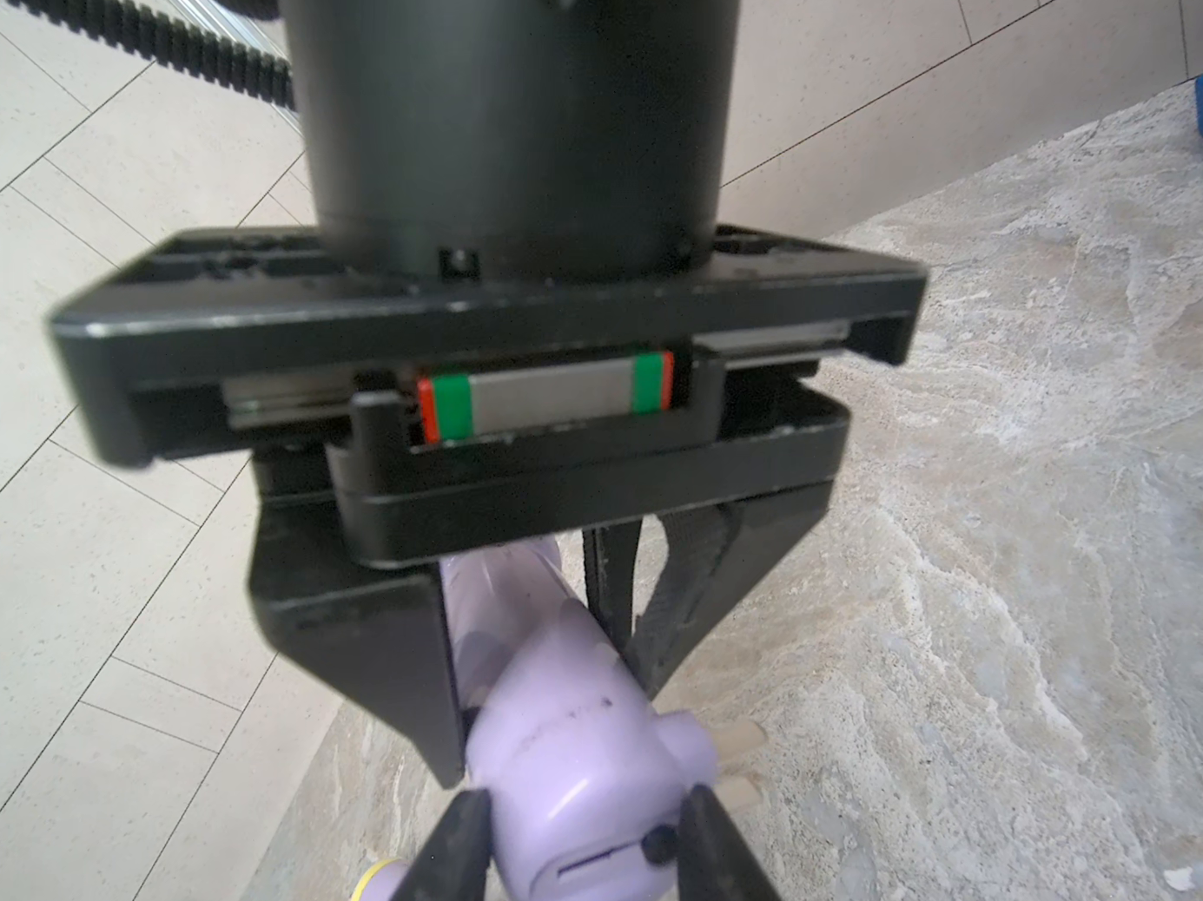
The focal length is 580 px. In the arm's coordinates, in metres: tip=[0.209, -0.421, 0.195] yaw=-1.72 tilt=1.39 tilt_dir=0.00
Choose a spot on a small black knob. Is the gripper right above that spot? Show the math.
Small black knob: at (657, 846)
Where the gripper would land: (588, 806)
Error right in the picture ≈ 0.002 m
Error up in the picture ≈ -0.003 m
Picture right, in the arm's axes = (cos(yaw), sin(yaw)) = (cos(-1.72), sin(-1.72)) = (-0.149, -0.989)
Picture up, in the arm's axes = (-sin(yaw), cos(yaw)) = (0.989, -0.149)
Move = error right × picture right + error up × picture up = 0.002 × (-0.149, -0.989) + (-0.003) × (0.989, -0.149) = (-0.003, -0.002) m
Target = tip + move = (0.209, -0.421) + (-0.003, -0.002) = (0.206, -0.423) m
Length of the move = √((-0.003)² + (-0.002)²) = 0.004 m
Lined up (within 0.02 m)? 0.004 < 0.02, so yes
